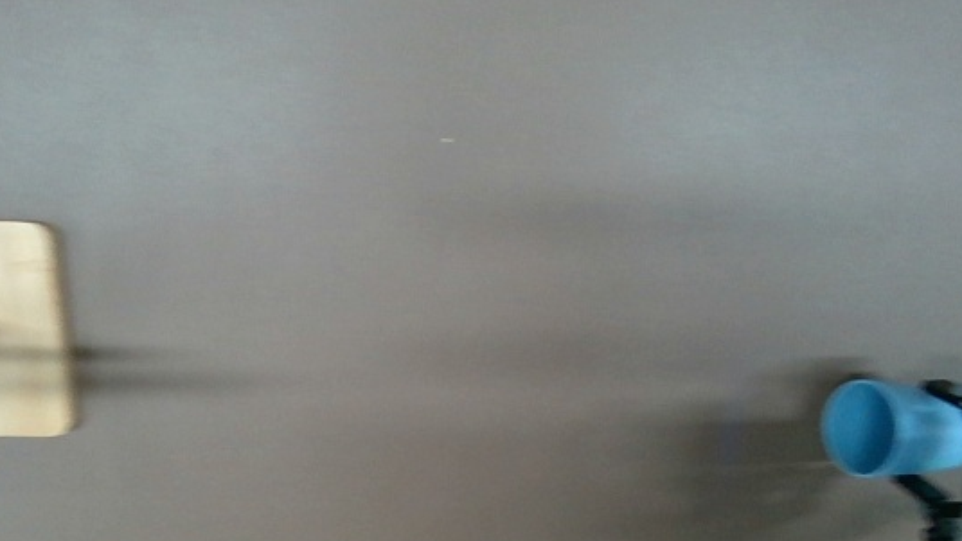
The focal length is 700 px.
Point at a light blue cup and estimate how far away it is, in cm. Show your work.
Location: (881, 430)
Opposite edges: (899, 386), (905, 474)
Size in pixels = sqrt((905 - 899)^2 + (474 - 386)^2) = 88 px
Real size ≈ 6.6 cm
Depth = focal length * real size / size in pixels = 700 * 6.6 / 88 = 52.5 cm
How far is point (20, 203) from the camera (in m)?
0.48
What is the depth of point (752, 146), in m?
0.52
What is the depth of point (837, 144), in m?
0.53
